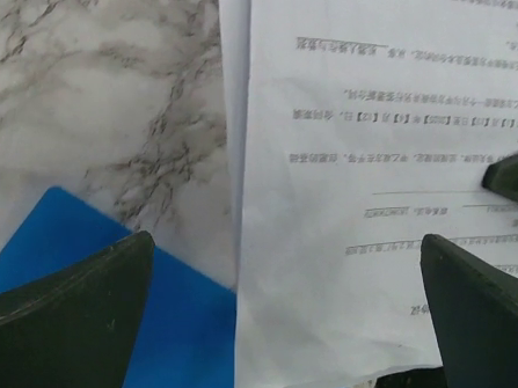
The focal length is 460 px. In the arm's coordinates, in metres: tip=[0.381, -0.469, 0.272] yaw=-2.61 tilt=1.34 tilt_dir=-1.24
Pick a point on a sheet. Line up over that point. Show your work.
Sheet: pixel (432, 38)
Spot straight below the gripper: (73, 313)
Error right in the picture ≈ 0.055 m
Error up in the picture ≈ 0.094 m
Picture right, in the arm's axes = (cos(yaw), sin(yaw)) = (cos(-2.61), sin(-2.61)) = (-0.862, -0.507)
Picture up, in the arm's axes = (-sin(yaw), cos(yaw)) = (0.507, -0.862)
Move = error right × picture right + error up × picture up = 0.055 × (-0.862, -0.507) + 0.094 × (0.507, -0.862) = (0.000, -0.109) m
Target = tip + move = (0.381, -0.469) + (0.000, -0.109) = (0.381, -0.578) m
Length of the move = √(0.000² + (-0.109)²) = 0.109 m
Already lined up (within 0.02 m)? 0.109 ≥ 0.02, so no
